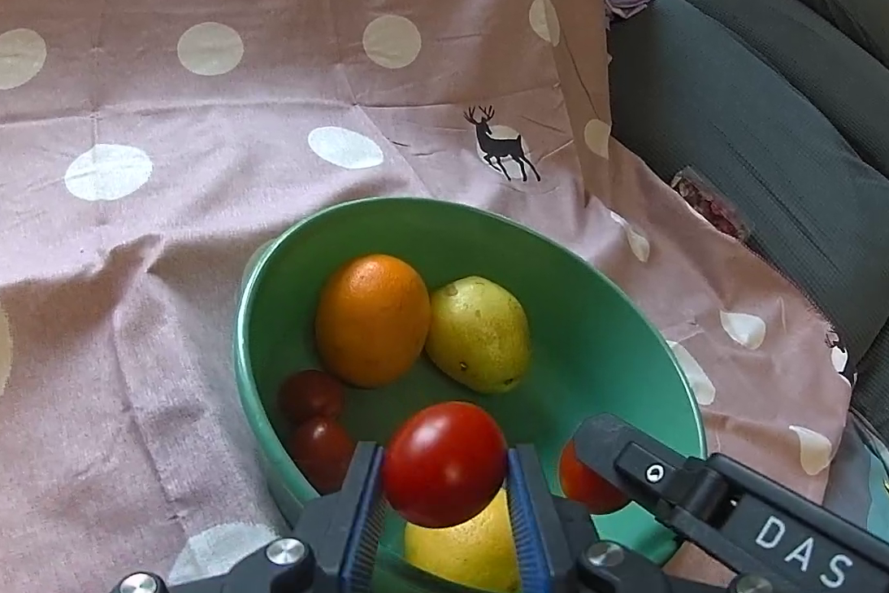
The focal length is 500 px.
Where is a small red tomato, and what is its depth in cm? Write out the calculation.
Location: (444, 464)
Edge pixels: (397, 512), (491, 418)
Span in the image = √((491 − 397)² + (512 − 418)²) = 133 px
Real span ≈ 3.1 cm
Depth = focal length × real span / span in the image = 500 × 3.1 / 133 = 11.7 cm
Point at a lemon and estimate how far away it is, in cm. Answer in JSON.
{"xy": [475, 552], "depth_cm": 15.9}
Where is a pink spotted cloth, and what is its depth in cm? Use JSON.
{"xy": [106, 93], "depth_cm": 30.7}
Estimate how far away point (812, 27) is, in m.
0.59
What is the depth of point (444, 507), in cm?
10.8
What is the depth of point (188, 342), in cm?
19.1
